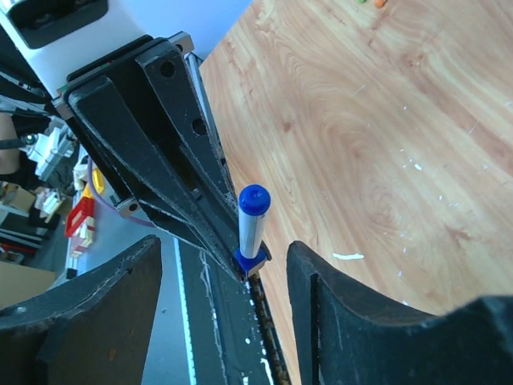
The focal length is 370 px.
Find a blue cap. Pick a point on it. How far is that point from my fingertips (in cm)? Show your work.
Where the fingertips would meet: pixel (223, 244), depth ~ 14.9 cm
Blue cap: pixel (255, 198), depth ~ 11.7 cm
Forward = object depth - fingertip depth = 11.7 - 14.9 = -3.2 cm
Right of the fingertips ~ 1.2 cm
Down from the fingertips ~ -1.9 cm
Straight-line distance = sqrt(forward**2 + right**2 + down**2) = sqrt((-3.2)**2 + 1.2**2 + (-1.9)**2) = 3.9 cm
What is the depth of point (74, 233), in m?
0.921
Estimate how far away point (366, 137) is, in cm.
39.0
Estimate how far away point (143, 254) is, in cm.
12.0
